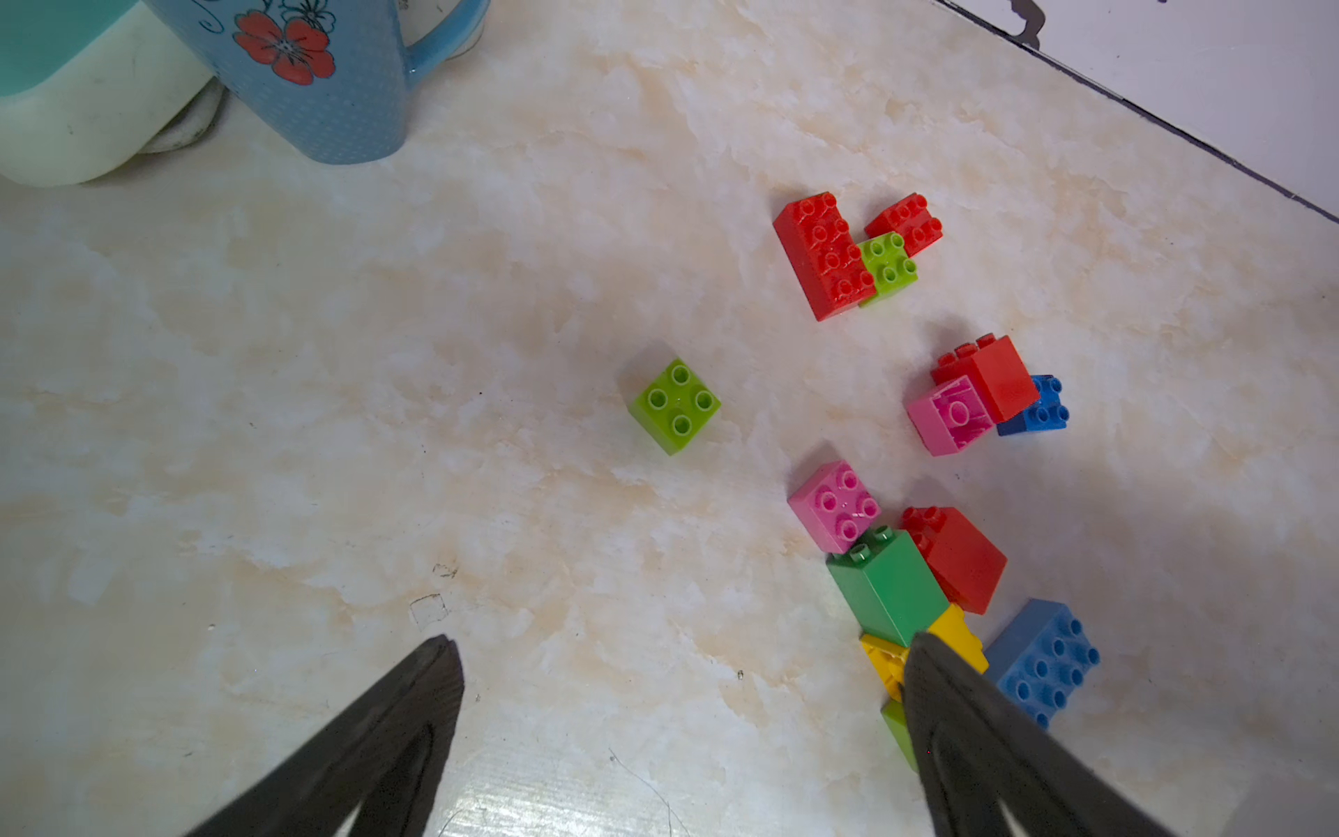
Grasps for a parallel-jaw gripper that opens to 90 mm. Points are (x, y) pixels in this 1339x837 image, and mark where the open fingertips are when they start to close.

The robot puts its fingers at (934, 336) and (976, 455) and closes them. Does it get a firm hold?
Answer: Yes

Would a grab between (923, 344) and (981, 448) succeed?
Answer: Yes

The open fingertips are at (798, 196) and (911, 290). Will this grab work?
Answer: Yes

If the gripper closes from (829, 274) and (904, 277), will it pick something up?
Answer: No

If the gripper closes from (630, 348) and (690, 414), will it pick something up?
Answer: No

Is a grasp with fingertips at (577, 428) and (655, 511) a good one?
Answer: No

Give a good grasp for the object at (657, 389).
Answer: [[635, 370], [708, 451]]

